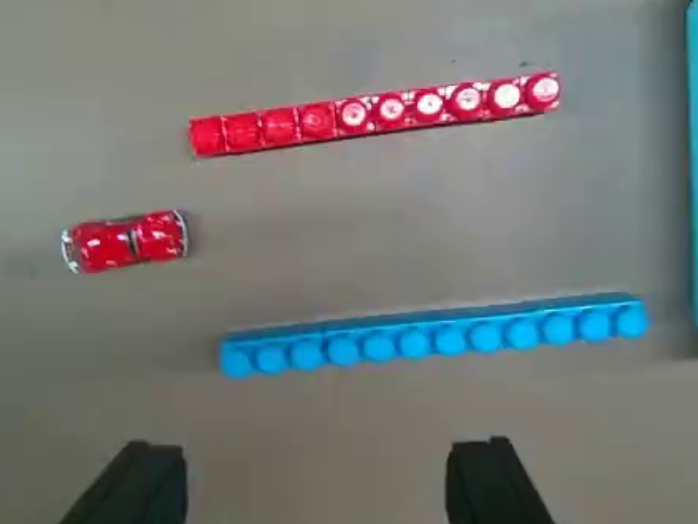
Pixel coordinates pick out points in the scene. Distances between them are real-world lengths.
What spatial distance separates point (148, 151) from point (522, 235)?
0.354 m

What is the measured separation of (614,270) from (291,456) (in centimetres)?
36.2

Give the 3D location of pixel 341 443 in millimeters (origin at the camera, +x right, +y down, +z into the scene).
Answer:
(-7, 181, 611)

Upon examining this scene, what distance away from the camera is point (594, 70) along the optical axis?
1.760 ft

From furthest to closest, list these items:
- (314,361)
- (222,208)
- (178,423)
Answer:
(178,423), (222,208), (314,361)

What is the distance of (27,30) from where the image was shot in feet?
1.810

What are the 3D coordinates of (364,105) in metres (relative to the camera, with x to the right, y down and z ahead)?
(0.012, -0.128, 0.502)

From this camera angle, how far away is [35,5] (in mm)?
547

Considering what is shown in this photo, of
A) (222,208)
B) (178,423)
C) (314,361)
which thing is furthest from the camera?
(178,423)

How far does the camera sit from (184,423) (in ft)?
2.014

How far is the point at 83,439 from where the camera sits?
2.042 ft

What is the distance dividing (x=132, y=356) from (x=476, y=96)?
1.324ft

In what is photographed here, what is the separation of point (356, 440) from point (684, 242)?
1.196ft

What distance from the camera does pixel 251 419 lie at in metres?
0.610

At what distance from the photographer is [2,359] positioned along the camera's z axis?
610 mm

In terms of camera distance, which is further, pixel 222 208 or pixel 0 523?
pixel 0 523

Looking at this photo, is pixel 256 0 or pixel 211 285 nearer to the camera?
pixel 256 0

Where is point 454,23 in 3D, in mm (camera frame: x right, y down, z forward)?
(92, -209, 534)

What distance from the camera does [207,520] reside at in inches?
24.93

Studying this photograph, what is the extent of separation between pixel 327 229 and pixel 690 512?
46.4 cm

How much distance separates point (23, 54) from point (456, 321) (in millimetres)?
459

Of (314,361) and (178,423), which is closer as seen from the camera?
(314,361)

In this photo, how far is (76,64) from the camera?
55.5cm
